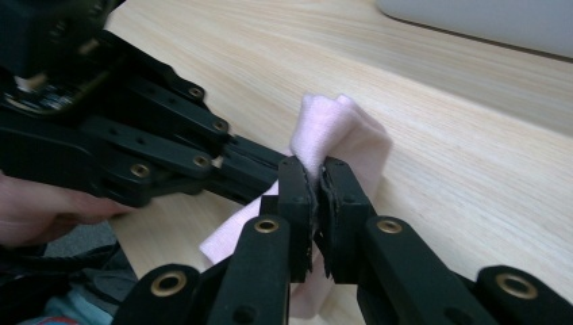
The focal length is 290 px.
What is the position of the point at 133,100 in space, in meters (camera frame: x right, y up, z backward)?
(-0.065, 0.026, -0.124)

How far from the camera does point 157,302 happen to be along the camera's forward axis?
0.05 meters

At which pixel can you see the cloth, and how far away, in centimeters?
[338, 127], 8.4 centimeters

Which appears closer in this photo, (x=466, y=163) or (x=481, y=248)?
(x=481, y=248)

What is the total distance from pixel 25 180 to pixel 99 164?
4.7 cm

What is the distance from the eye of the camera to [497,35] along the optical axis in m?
0.16

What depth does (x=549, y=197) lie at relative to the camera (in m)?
0.12

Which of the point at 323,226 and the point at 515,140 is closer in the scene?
the point at 323,226

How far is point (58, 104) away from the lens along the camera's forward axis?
98 mm

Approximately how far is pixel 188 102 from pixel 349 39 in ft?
0.45

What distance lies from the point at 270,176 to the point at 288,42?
150 millimetres

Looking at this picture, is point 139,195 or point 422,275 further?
point 139,195

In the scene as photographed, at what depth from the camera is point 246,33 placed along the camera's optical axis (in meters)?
0.26

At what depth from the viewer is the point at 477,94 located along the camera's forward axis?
0.514 ft

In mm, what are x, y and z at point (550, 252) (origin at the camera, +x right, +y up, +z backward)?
(101, -35, -112)

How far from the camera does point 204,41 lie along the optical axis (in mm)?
278

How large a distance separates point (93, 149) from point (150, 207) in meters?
0.10

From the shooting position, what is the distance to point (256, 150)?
5.14 inches
